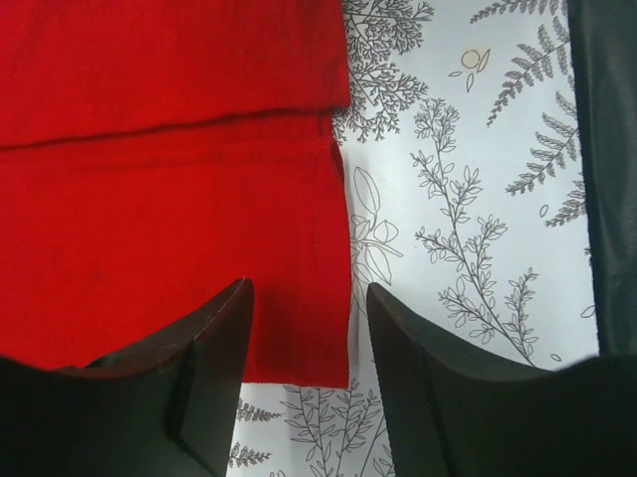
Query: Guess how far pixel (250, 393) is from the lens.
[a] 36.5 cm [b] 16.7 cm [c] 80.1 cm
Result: [b]
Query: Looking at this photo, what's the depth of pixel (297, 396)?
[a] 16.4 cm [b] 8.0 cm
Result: [a]
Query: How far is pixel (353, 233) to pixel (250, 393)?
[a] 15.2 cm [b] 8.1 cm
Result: [b]
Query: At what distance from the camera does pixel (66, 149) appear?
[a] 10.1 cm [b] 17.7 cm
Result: [b]
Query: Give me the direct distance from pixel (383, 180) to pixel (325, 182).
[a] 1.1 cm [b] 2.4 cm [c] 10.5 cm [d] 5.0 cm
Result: [b]
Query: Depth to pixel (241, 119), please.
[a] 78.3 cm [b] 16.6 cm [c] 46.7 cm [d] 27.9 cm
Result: [b]
